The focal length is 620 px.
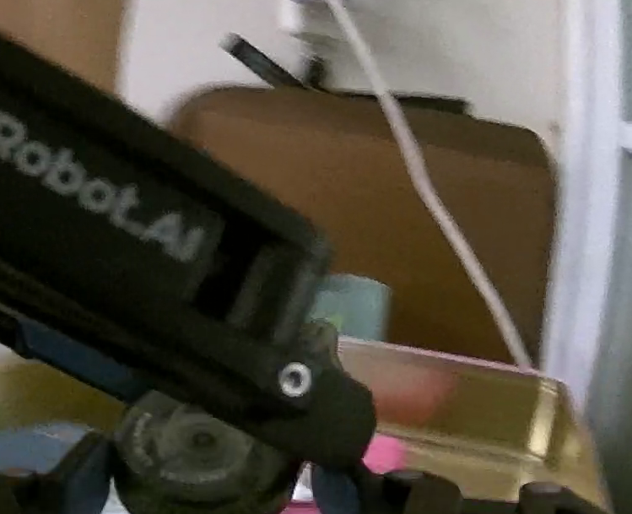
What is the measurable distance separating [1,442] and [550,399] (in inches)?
12.62

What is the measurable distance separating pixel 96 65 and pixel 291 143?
0.179 meters

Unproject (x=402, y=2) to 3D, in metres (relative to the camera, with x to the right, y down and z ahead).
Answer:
(0.084, -0.227, 0.527)

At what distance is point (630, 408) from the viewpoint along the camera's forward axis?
17.94 inches

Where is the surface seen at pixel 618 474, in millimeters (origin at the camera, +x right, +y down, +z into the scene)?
(259, 173, 453)

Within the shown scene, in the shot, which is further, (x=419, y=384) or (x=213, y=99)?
(x=213, y=99)

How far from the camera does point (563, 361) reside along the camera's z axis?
0.546 m

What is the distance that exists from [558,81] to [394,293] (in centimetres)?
26.7

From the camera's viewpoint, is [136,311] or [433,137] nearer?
[136,311]

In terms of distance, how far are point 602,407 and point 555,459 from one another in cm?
17.6

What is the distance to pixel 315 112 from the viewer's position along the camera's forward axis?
503mm

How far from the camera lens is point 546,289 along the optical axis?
22.27 inches

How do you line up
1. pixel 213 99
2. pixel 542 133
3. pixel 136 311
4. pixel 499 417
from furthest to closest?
pixel 542 133 → pixel 213 99 → pixel 499 417 → pixel 136 311

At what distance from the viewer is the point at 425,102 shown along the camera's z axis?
537mm

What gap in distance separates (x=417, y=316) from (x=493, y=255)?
8.9 centimetres

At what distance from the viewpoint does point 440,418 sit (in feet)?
1.312

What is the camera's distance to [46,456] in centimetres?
26.6

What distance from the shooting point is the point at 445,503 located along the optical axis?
8.6cm

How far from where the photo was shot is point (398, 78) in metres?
0.535

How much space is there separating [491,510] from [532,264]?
0.503 metres

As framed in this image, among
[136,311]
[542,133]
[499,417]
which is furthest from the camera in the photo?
[542,133]

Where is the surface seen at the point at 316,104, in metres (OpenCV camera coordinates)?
(0.002, -0.126, 0.506)
